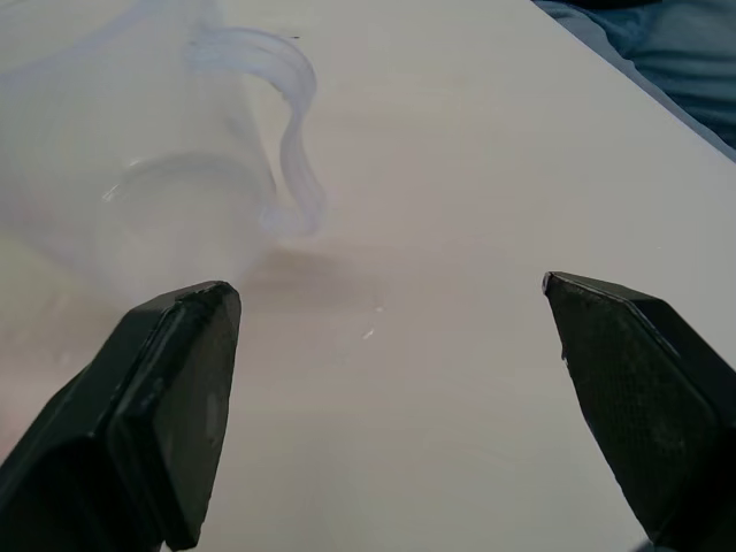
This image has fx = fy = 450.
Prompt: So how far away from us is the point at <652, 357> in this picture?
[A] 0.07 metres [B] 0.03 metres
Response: [A] 0.07 metres

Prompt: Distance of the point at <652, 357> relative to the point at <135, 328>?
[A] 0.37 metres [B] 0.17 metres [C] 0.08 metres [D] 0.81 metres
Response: [C] 0.08 metres

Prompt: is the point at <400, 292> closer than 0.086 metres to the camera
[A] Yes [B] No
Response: [B] No

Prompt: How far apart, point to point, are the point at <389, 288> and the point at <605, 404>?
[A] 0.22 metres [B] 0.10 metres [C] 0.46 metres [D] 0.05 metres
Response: [B] 0.10 metres

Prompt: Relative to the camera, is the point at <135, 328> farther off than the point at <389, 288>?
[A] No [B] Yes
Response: [A] No

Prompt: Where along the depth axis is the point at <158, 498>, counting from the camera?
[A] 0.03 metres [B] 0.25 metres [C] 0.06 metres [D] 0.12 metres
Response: [C] 0.06 metres

